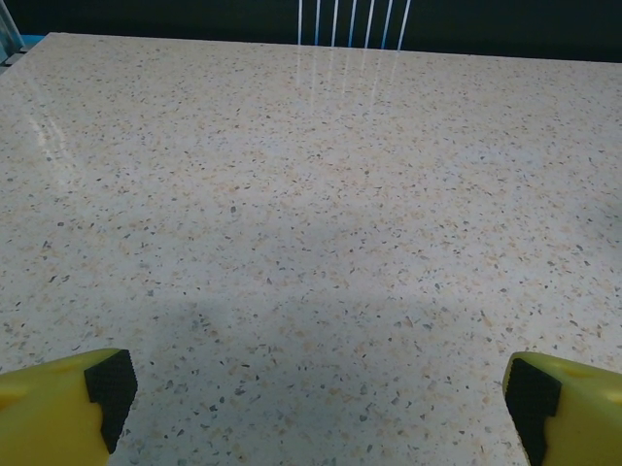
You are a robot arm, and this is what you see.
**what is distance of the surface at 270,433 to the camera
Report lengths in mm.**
I'd say 151mm.

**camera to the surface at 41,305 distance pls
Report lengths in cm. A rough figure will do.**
Approximately 18cm.

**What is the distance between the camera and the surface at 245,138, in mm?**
It's about 282mm away.

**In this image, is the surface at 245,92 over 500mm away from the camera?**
No.

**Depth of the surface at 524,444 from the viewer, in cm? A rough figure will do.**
9cm, roughly.

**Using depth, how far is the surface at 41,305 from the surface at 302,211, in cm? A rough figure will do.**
They're about 15cm apart.

